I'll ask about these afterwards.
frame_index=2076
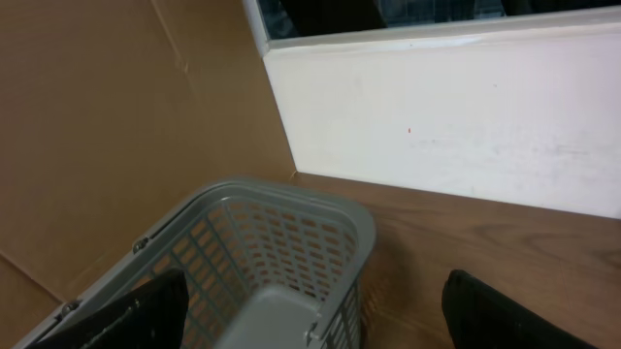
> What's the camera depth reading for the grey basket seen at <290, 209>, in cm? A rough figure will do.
45
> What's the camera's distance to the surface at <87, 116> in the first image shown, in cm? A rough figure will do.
46
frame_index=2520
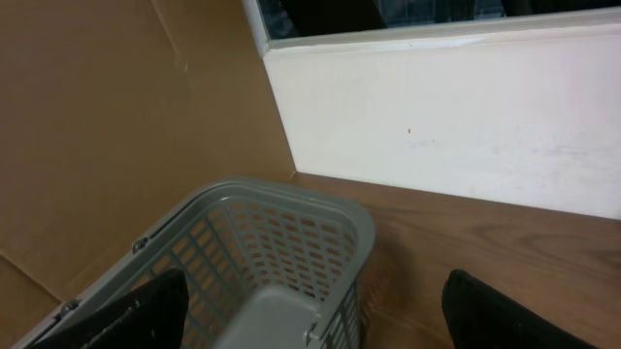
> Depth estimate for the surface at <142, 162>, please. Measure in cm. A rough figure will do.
54
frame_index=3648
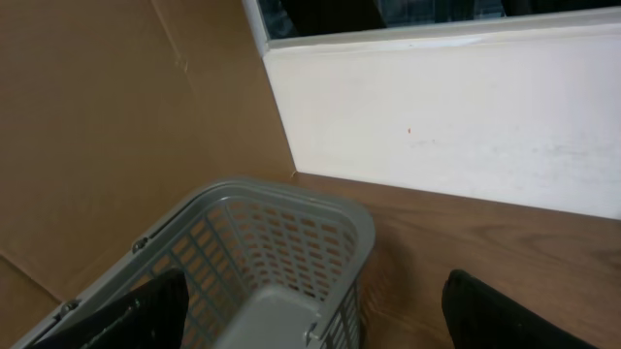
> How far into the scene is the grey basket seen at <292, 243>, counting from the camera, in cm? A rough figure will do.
50
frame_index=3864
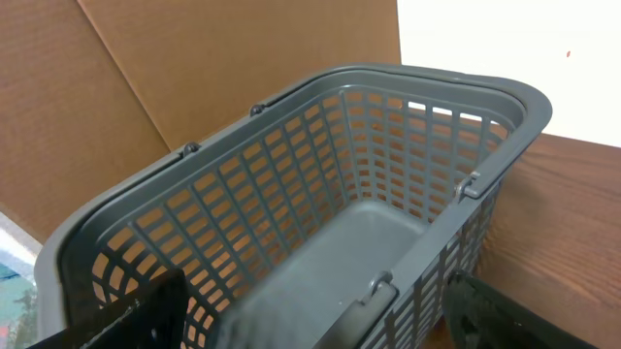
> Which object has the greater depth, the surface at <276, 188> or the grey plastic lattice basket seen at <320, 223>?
grey plastic lattice basket seen at <320, 223>
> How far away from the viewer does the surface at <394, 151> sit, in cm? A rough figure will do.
47
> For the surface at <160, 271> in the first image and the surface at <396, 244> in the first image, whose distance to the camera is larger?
surface at <396, 244> in the first image
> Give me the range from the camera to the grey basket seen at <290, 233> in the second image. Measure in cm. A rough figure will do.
48
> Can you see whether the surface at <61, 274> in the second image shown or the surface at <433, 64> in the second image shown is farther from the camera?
surface at <433, 64> in the second image shown
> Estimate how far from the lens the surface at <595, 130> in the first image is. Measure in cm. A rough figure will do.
54
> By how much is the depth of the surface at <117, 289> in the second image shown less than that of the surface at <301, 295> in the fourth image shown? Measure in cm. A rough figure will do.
7
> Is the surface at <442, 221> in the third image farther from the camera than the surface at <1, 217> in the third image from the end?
yes
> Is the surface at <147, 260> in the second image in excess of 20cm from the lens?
yes
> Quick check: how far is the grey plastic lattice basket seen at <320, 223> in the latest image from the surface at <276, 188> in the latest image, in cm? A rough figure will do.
12
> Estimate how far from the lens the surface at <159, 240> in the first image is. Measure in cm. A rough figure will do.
44
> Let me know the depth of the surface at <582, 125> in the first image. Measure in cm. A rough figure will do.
54
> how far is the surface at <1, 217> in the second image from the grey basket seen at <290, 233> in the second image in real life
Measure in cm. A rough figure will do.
37
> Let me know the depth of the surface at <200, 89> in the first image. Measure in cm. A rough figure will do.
62
